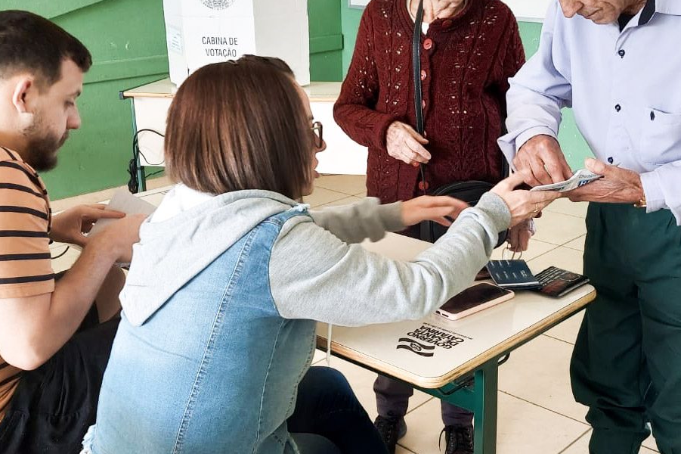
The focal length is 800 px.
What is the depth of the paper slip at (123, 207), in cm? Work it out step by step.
Edge pixels: (90, 230), (155, 208)
Physical span across the view ≈ 16.2 cm
Span in pixels = sqrt((155 - 90)^2 + (230 - 208)^2) = 69 px
Distance = focal length * physical span / span in pixels = 800 * 16.2 / 69 = 187.8 cm
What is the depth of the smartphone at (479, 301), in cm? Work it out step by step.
Edge pixels: (439, 316), (508, 289)
Physical span across the view ≈ 13.9 cm
Span in pixels = sqrt((508 - 439)^2 + (316 - 289)^2) = 74 px
Distance = focal length * physical span / span in pixels = 800 * 13.9 / 74 = 150.3 cm
